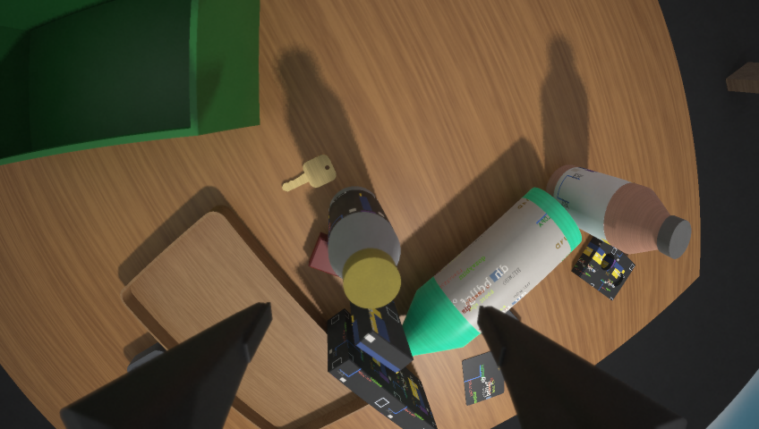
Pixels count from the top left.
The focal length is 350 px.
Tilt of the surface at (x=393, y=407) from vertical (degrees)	90
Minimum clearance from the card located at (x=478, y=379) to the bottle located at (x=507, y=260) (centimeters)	7.1
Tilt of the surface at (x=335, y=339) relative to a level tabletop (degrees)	90
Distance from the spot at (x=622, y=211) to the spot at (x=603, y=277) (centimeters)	17.0
